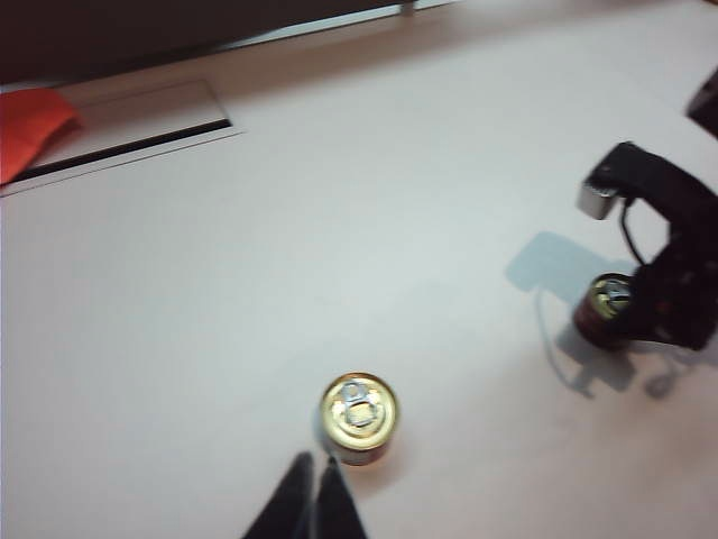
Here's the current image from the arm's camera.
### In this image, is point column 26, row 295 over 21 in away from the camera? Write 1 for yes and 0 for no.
0

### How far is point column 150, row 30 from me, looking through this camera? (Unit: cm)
57.4 cm

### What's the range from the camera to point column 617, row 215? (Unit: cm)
53.0 cm

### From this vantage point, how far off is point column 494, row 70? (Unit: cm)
67.5 cm

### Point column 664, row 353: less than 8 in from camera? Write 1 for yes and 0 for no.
0

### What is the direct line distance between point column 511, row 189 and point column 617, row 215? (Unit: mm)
111 mm

